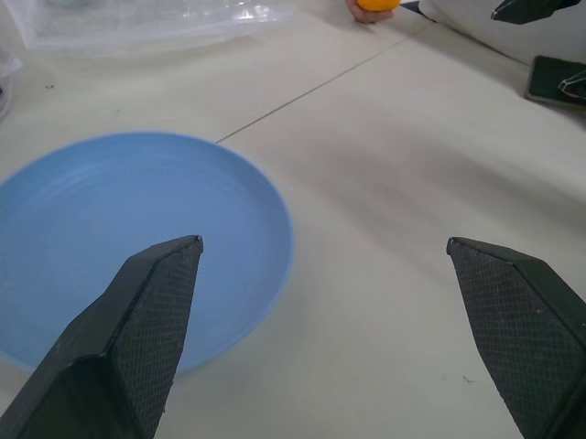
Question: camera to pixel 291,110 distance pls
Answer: About 15.1 in.

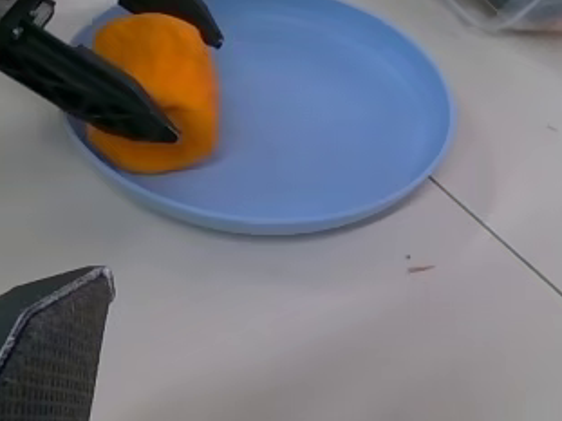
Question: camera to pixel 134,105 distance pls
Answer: About 11.8 in.

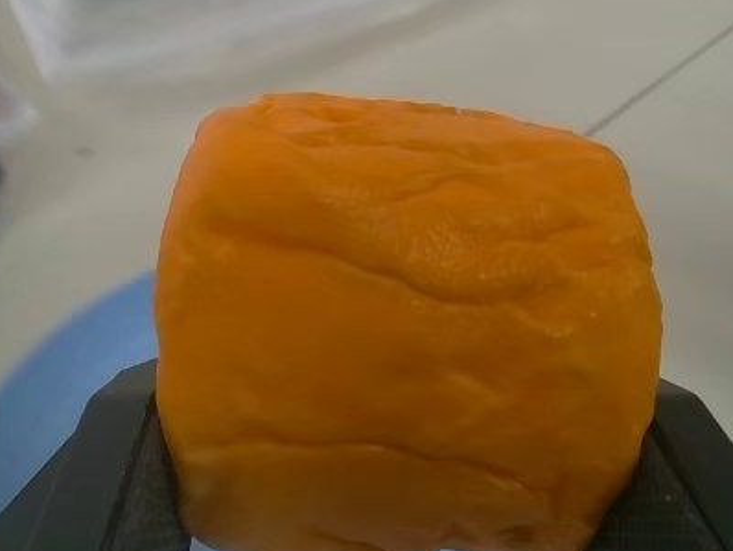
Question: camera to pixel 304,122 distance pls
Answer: About 3.1 in.

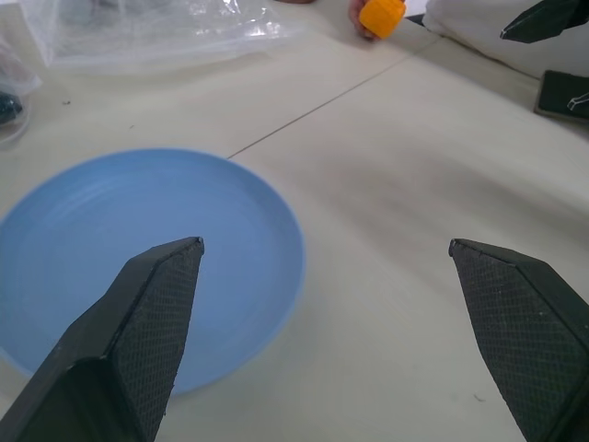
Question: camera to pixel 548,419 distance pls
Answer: About 2.5 in.

